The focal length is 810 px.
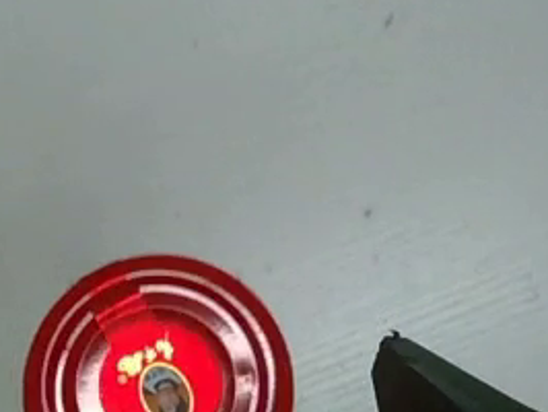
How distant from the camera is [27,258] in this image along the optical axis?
0.341m

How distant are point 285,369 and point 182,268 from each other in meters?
0.036

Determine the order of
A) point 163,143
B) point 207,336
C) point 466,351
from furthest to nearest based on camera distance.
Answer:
point 163,143
point 466,351
point 207,336

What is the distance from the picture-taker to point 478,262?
0.348m

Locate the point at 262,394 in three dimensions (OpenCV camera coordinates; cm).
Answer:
(-0.3, 4.6, 19.6)

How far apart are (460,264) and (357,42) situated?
0.112m

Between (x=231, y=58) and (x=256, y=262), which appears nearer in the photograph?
(x=256, y=262)

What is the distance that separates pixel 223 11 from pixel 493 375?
201mm

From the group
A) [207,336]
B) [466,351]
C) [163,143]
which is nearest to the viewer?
[207,336]

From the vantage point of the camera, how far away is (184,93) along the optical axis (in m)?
0.370

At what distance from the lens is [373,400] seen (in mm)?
327

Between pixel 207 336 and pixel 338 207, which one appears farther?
pixel 338 207

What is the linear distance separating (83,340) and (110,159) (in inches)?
6.76

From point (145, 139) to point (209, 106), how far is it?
0.032m

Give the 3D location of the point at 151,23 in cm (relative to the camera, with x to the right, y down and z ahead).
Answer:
(-5.8, -8.5, 38.2)

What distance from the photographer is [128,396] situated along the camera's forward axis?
194mm

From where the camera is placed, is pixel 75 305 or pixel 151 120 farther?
pixel 151 120

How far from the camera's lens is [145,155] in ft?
1.178

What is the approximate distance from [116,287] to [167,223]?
14.8cm

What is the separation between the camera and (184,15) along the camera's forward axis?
38.4cm

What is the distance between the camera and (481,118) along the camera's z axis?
37.0 cm

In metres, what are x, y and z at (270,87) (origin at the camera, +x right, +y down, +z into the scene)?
(-0.002, -0.053, 0.372)

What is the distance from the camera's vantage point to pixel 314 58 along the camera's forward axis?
1.240 ft
